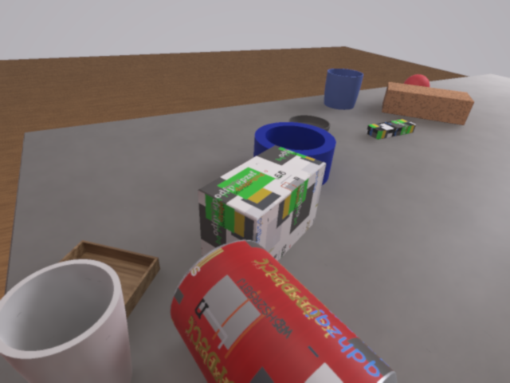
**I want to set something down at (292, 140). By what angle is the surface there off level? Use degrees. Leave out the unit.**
90

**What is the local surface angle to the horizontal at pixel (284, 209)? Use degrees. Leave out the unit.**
90

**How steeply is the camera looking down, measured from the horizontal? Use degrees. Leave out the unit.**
34

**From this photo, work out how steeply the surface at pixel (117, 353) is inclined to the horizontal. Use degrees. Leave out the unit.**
85

